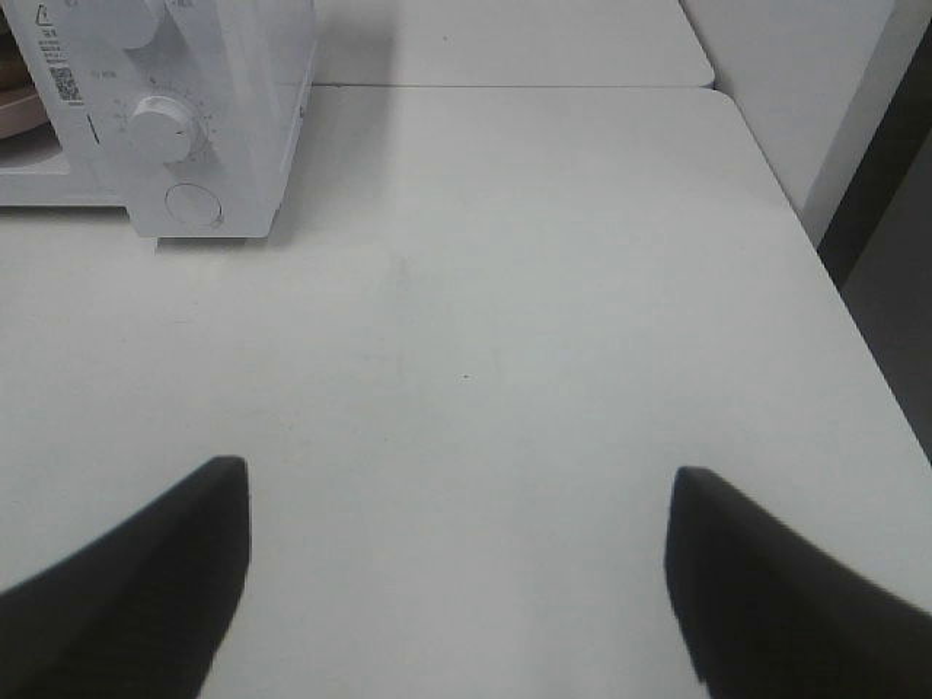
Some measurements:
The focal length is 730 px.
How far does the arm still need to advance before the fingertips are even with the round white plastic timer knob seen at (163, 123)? 34.1 centimeters
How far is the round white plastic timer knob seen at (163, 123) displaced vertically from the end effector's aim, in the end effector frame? Up 2.9 centimeters
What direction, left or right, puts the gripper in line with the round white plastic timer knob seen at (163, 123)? Left
